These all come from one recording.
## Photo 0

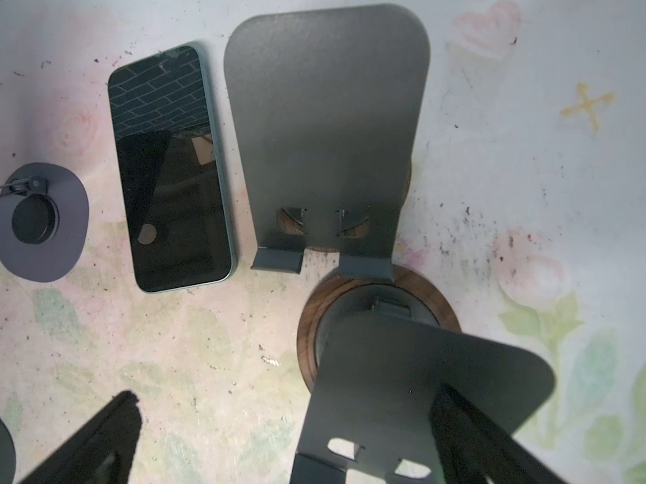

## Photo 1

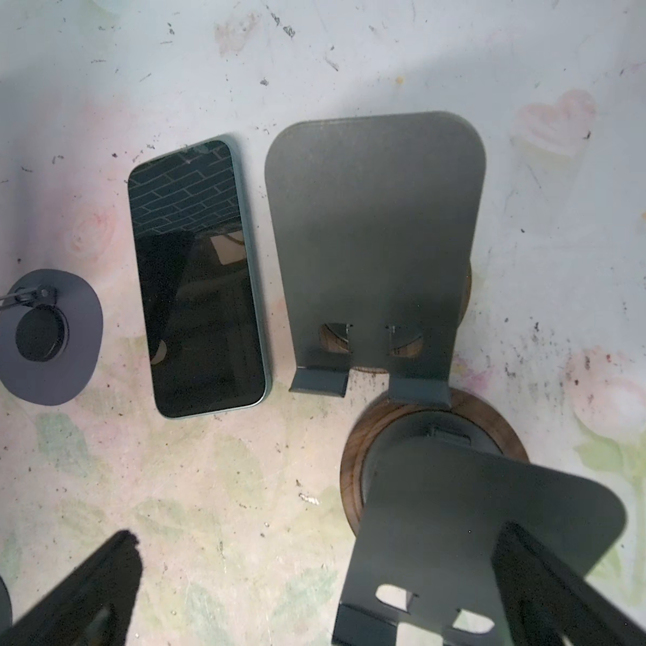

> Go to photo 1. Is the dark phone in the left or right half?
left
